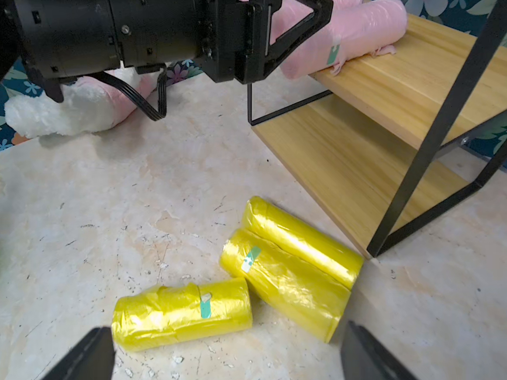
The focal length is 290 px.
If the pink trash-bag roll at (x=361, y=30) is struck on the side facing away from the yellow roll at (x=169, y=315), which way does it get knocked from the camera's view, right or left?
Left.

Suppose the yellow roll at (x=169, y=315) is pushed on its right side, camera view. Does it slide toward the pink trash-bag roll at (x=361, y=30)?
No.

